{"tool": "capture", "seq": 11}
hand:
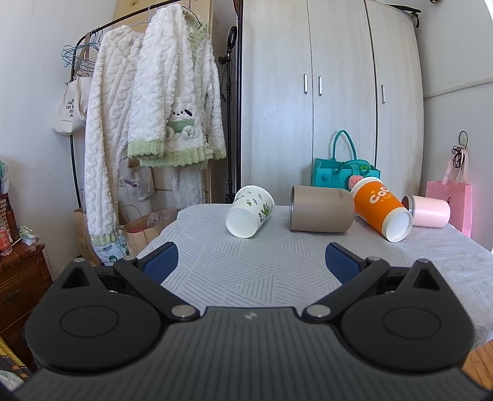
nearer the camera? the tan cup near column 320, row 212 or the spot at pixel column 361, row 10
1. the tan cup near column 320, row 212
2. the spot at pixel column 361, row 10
1.
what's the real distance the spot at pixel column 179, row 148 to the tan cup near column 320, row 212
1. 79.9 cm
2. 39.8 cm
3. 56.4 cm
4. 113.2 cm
3.
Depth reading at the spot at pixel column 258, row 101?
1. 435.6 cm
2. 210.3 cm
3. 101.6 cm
3.
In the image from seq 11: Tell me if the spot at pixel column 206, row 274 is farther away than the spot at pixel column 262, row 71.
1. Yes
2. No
2.
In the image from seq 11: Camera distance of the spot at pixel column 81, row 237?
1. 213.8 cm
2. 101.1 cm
2.
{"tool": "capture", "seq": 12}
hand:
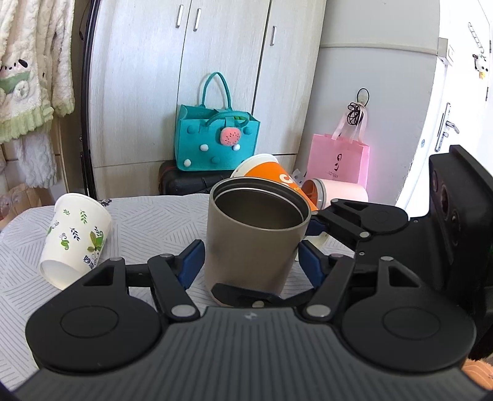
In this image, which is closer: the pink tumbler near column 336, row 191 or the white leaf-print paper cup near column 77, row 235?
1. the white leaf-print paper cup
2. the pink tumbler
1.
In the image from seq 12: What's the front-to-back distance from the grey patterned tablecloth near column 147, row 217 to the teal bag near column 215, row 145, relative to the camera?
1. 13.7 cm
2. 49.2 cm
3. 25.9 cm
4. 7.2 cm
2.
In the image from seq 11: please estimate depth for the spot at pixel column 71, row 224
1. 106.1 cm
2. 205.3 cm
1.
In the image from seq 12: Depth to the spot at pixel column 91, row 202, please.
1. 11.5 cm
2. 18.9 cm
2.
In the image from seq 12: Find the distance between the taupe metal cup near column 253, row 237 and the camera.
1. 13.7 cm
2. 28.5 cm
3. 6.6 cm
1.
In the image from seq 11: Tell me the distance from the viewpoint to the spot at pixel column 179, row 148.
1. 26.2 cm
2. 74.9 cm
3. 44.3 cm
2.
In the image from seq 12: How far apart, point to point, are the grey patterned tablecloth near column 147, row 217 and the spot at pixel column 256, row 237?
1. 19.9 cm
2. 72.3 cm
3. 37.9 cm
1.
